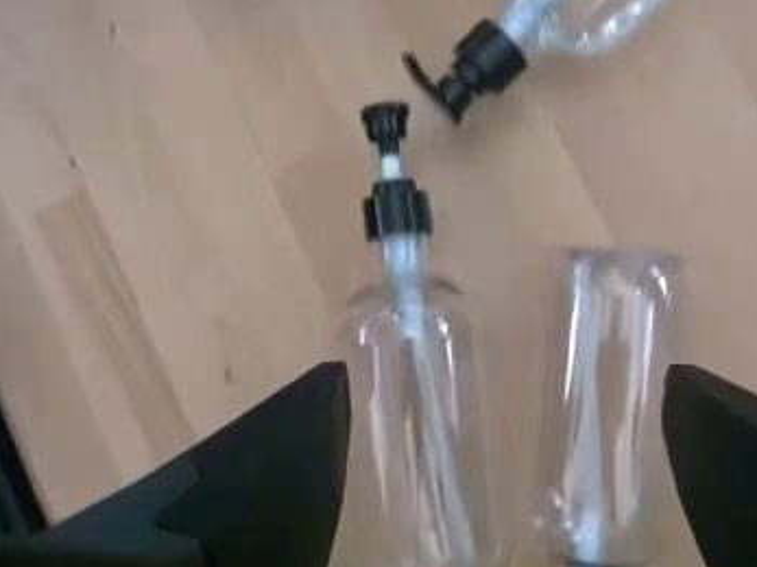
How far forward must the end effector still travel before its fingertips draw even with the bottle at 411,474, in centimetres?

Approx. 16.5 centimetres.

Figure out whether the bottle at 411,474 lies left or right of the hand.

Easy: left.

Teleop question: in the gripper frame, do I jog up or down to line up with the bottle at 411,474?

Move the gripper down.

